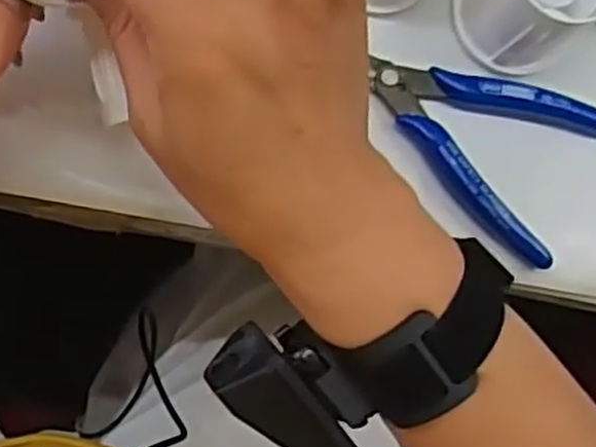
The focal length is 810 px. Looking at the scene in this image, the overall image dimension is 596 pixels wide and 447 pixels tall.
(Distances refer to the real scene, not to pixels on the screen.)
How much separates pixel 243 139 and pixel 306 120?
2.1 centimetres

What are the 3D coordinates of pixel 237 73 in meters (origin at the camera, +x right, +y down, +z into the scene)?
(-0.017, -0.041, 0.227)

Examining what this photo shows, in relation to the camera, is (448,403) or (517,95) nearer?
(448,403)

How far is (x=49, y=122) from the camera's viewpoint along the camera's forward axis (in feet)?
1.129

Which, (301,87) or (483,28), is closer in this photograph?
(301,87)

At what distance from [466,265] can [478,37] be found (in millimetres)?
143

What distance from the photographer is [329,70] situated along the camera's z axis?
24.5 cm

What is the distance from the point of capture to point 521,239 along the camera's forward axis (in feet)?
1.230

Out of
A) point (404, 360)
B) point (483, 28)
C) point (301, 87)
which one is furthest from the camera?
point (483, 28)

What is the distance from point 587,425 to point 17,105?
25.6cm

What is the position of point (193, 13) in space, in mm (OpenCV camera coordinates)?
(-29, -57, 224)

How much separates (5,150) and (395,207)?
17.3 centimetres

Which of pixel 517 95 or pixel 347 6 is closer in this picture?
pixel 347 6

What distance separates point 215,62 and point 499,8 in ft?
0.610

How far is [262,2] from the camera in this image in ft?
0.741

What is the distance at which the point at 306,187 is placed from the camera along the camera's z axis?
0.812 ft

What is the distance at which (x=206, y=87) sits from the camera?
8.97 inches

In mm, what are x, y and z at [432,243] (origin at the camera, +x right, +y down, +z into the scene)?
(44, 7, 274)

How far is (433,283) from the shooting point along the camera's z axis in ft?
0.874

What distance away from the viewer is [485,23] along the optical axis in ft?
1.234

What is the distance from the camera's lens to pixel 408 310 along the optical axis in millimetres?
262

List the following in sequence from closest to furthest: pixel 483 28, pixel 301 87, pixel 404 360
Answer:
1. pixel 301 87
2. pixel 404 360
3. pixel 483 28

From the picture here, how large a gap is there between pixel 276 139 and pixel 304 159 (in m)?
0.013
